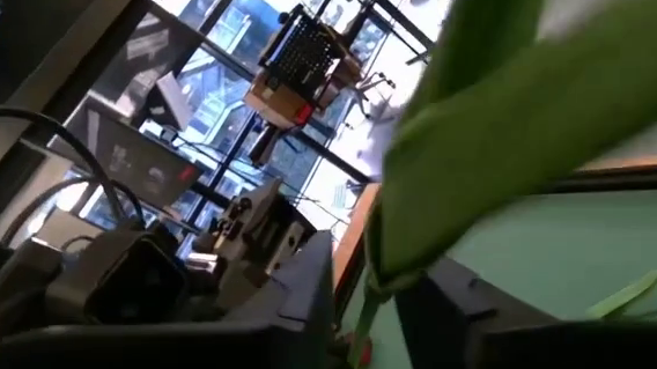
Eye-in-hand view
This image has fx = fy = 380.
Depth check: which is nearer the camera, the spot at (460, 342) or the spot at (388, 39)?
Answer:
the spot at (460, 342)
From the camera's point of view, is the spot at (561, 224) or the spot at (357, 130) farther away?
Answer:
the spot at (357, 130)
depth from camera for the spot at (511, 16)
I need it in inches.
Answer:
2.5 inches
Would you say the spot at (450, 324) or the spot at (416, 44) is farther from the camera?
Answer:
the spot at (416, 44)
